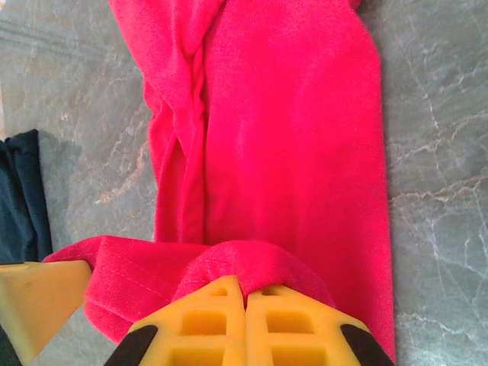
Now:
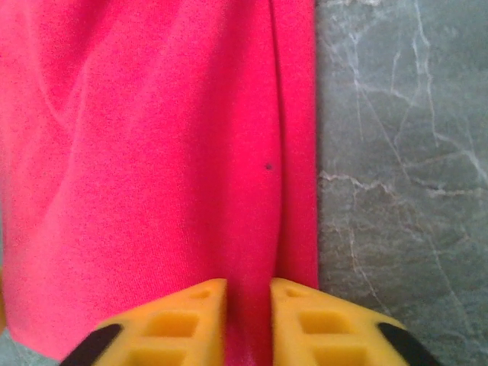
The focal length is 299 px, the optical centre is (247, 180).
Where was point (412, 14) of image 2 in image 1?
[476, 213]
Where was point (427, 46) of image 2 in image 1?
out of view
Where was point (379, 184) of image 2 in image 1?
[463, 332]
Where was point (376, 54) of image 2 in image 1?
[449, 237]
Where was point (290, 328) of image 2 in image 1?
on the gripper
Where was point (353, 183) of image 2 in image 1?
[441, 327]
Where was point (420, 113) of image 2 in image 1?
out of view
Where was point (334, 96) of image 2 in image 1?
[418, 261]
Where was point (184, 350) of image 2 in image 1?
on the gripper
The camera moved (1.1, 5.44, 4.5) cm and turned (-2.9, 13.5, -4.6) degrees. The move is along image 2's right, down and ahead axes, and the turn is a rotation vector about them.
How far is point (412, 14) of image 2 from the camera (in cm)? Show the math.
Match in image 1: (476, 213)
Lens distortion: small
With the camera's turn undone = (476, 213) rotated by (2.9, -13.5, 4.6) degrees = (377, 208)
Parallax in y = 208 - 14 = 194 px
Pixels from centre = 208 - 180 = 28 px
Depth = (focal length * move down - pixels from centre * move ahead) / parallax = (299 * 5.44 - 28 * 4.5) / 194 = (1626.56 - 126) / 194 = 1500.56 / 194 = 7.7 cm
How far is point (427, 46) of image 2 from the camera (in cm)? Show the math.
Match in image 1: out of view, so can't triangulate
Estimated depth: about 7.5 cm
